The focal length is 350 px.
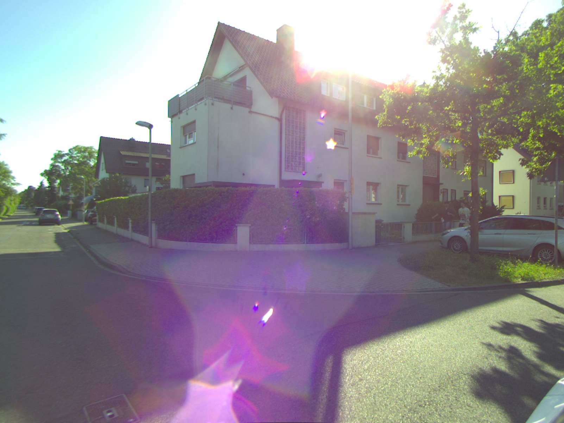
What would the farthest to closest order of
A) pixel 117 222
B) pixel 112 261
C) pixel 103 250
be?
pixel 117 222 > pixel 103 250 > pixel 112 261

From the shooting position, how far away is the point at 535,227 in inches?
423

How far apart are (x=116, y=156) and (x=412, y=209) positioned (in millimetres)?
44568

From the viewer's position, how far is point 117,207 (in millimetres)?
20126

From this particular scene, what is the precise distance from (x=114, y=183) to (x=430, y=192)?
128 ft

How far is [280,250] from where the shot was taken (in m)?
11.4

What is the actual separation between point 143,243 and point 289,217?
271 inches

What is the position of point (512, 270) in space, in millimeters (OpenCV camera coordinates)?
(5069, 1257, 7626)

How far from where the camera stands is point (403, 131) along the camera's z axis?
963cm

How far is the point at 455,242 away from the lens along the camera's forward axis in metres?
12.6

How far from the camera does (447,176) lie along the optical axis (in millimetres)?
26851

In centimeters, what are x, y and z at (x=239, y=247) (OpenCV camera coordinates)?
(-141, 115, 1179)

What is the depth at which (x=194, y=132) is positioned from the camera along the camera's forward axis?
62.6ft

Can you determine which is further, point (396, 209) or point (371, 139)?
point (396, 209)

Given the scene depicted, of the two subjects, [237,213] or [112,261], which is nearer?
[112,261]

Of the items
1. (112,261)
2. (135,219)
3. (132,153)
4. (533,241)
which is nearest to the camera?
(112,261)

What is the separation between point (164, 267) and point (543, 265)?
32.0ft

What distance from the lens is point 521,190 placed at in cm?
3859

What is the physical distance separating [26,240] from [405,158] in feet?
73.7

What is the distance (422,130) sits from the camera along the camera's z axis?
918cm

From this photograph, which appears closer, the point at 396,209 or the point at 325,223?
the point at 325,223

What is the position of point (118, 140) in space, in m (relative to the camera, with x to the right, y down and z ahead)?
(-25.50, -10.70, 55.20)

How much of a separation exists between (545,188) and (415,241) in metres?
35.3
